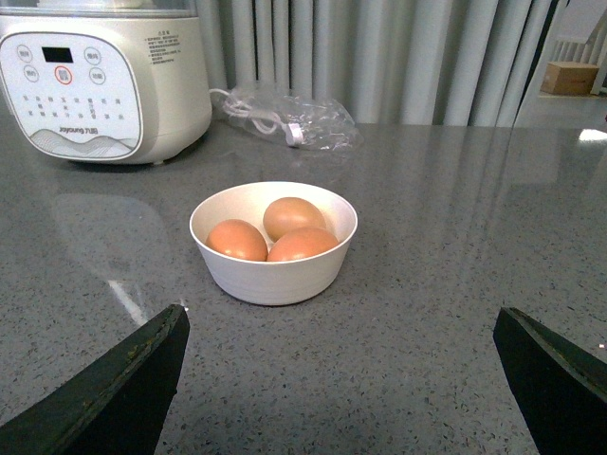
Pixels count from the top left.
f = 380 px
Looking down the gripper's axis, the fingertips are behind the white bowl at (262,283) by 10.9 centimeters.
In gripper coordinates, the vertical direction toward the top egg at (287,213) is down.
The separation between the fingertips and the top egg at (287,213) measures 19.0 centimeters.
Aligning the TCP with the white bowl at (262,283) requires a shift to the left.
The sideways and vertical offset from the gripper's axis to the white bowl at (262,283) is 3.4 centimeters left and 7.4 centimeters down.
